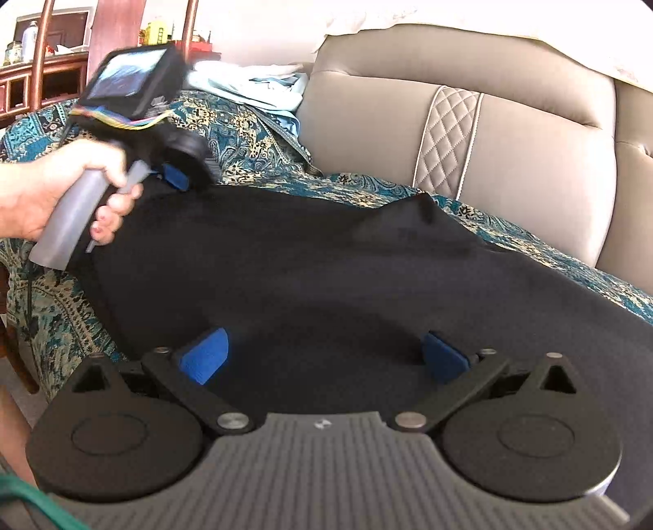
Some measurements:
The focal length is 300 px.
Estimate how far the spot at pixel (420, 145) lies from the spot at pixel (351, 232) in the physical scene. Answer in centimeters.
I'd say 33.6 centimeters.
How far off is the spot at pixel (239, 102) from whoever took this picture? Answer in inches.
Roughly 22.2 inches.
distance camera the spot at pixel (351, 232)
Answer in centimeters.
I'd estimate 23.7 centimeters.
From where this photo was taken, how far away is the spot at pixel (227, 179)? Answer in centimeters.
It's about 47.2 centimeters away.
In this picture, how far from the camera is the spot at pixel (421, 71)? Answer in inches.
Looks like 19.8 inches.
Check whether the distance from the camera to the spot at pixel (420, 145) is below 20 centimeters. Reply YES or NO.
NO
